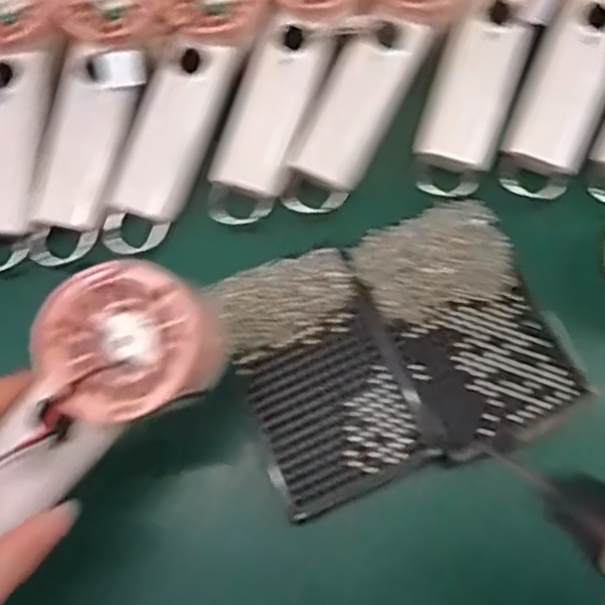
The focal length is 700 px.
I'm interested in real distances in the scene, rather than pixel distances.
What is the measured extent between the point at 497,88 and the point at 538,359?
0.169 m

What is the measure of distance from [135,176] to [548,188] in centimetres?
24.9

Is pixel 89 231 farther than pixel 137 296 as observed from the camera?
Yes

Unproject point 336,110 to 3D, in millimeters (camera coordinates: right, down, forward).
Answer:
(21, -118, 428)

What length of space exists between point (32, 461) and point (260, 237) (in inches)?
8.15

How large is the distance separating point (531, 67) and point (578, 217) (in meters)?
0.099

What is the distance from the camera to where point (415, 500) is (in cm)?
44.7

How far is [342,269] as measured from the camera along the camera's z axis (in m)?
0.401

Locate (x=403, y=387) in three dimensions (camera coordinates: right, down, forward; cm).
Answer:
(5.6, 4.7, 38.9)

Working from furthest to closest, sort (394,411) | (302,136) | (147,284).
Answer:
(302,136)
(394,411)
(147,284)

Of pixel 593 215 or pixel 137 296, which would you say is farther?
pixel 593 215

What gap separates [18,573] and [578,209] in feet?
1.190

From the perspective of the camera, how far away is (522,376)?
1.289 ft

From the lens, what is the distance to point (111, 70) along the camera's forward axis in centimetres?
41.8

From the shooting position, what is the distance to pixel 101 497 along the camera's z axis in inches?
16.32

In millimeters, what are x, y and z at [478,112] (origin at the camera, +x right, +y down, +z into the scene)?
(108, -117, 431)

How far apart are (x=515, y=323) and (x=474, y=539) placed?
0.449 ft

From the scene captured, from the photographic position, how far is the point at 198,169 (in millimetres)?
429

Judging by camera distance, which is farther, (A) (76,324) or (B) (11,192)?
(B) (11,192)

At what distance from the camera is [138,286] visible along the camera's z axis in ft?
0.933

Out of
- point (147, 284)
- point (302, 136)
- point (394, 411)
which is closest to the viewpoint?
point (147, 284)

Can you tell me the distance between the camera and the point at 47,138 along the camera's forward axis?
424 millimetres

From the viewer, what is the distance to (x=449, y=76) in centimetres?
43.4
